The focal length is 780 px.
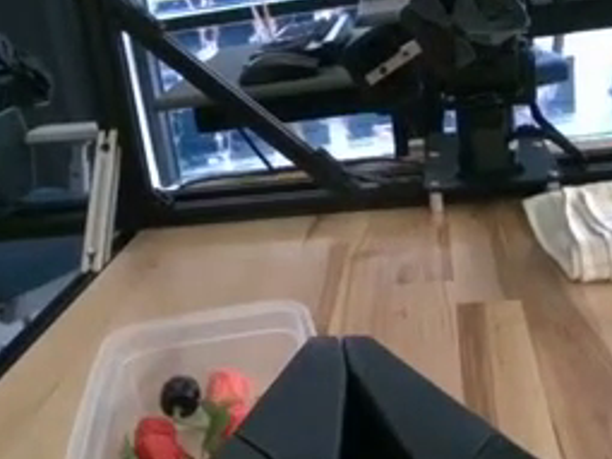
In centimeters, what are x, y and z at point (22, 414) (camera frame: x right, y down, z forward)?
(-18.0, 11.7, 48.2)

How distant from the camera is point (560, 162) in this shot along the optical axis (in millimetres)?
782

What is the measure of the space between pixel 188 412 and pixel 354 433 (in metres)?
0.38

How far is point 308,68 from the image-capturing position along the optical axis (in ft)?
4.04

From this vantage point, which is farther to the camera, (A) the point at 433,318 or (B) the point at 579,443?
(A) the point at 433,318

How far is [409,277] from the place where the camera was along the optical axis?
0.62 m

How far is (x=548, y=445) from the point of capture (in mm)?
399

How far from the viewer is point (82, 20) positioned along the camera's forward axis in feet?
2.47

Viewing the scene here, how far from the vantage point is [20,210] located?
0.88m

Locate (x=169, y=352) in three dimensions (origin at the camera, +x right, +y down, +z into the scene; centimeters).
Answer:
(-8.6, 7.7, 48.3)

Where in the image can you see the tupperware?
[176, 412]

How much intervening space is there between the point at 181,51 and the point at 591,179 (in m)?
0.42

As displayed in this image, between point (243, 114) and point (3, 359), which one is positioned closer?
point (3, 359)

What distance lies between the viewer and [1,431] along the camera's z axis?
1.524 feet

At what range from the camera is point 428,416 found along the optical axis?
3.10 inches

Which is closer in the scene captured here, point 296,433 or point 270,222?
point 296,433

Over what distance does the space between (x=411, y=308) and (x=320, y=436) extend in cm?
49.9

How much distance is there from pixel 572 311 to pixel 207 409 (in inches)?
9.93
